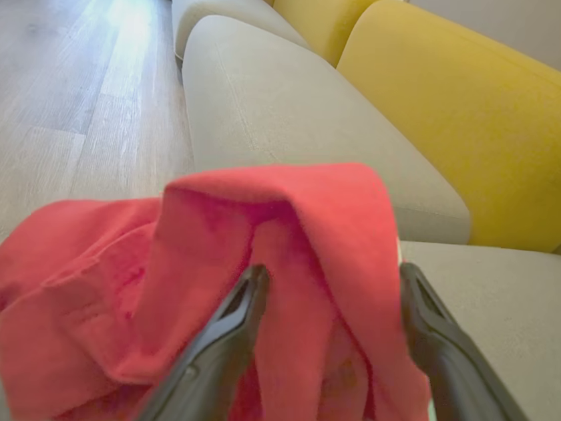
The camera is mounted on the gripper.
**between the surface at [54, 51] and the seat near [537, 314] which is further from camera
A) the surface at [54, 51]
B) the seat near [537, 314]**
A)

**Has the surface at [147, 66] got more than 2 meters of space between it and the camera?
A) No
B) Yes**
A)

**What depth would a depth sensor at the camera report for the surface at [175, 67]?
A) 1.72 meters
B) 0.82 meters
C) 3.58 meters**
A)

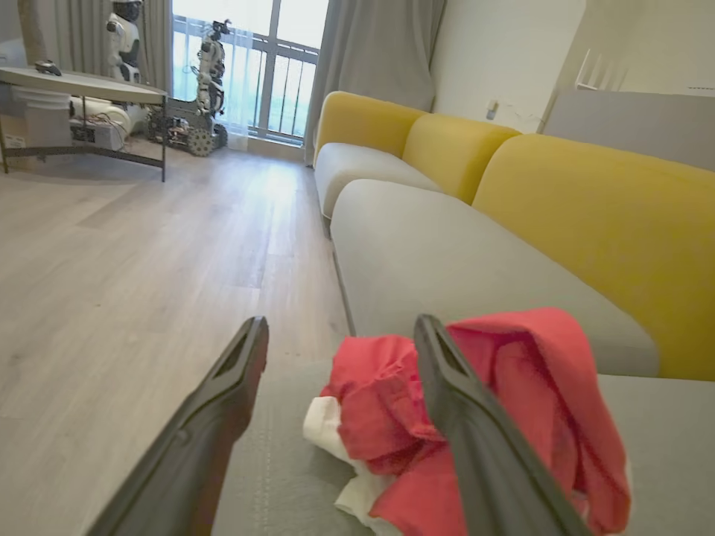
**between the surface at [398, 262] and the red clothing near [383, 402] which is further from camera
A) the surface at [398, 262]
B) the red clothing near [383, 402]**
A)

**Has the surface at [223, 68] got more than 4 meters of space between it and the camera?
A) No
B) Yes**
A)

**What depth would a depth sensor at the camera report for the surface at [218, 100]?
A) 1.36 meters
B) 6.33 meters
C) 0.63 meters
D) 2.94 meters**
D)

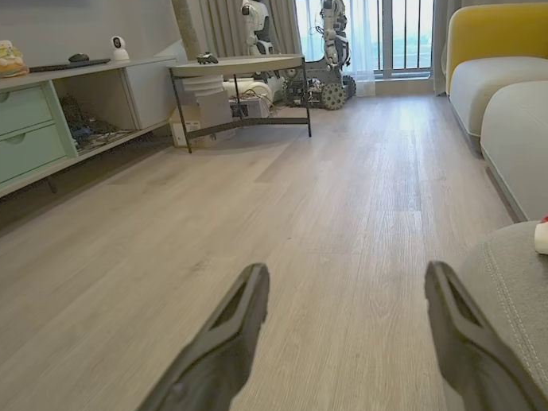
**between the surface at [205, 32] and the surface at [179, 180] which is further from camera
A) the surface at [205, 32]
B) the surface at [179, 180]**
A)

**Has the surface at [506, 167] got more than 2 meters of space between it and the camera?
A) Yes
B) No**
B)

**What depth would a depth sensor at the camera report for the surface at [347, 78]?
A) 3.46 meters
B) 2.44 meters**
A)

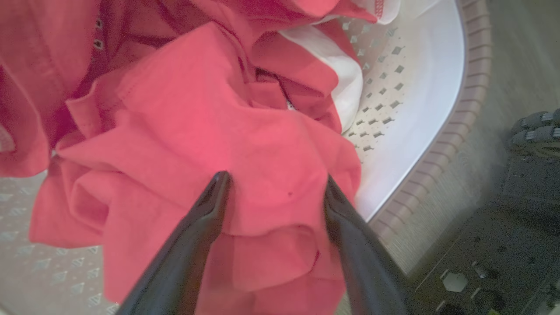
**between the perforated basket wall near [401, 106] and the surface at [509, 88] which is further from camera
A) the surface at [509, 88]
B) the perforated basket wall near [401, 106]**
A)

**Has the surface at [482, 126] got more than 0.5 meters of space between it and the camera?
A) Yes
B) No**
B)

**What depth would a depth sensor at the camera report for the surface at [474, 300]?
A) 0.20 meters
B) 0.13 meters**
A)

